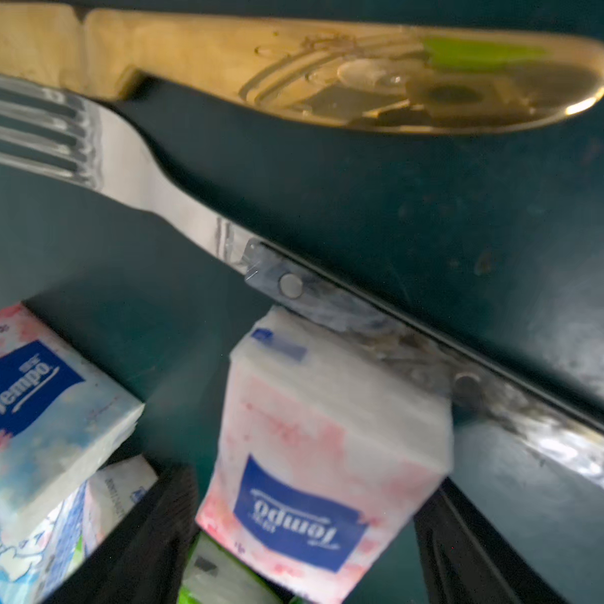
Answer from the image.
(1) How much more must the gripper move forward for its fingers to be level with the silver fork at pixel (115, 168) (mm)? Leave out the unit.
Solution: 43
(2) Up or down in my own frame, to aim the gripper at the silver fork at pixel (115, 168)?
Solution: up
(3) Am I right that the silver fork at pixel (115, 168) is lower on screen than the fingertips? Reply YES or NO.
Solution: NO.
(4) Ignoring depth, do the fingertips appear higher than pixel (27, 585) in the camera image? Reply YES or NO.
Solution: YES.
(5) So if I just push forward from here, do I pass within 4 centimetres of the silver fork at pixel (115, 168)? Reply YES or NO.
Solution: NO.
